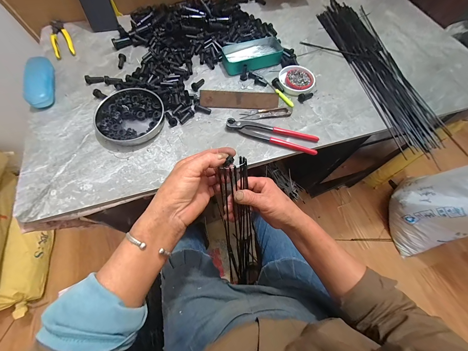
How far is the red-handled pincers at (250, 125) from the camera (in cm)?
42.8
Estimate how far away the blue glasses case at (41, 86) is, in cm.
46.0
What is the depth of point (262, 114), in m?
0.46
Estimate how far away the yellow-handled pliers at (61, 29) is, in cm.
54.5
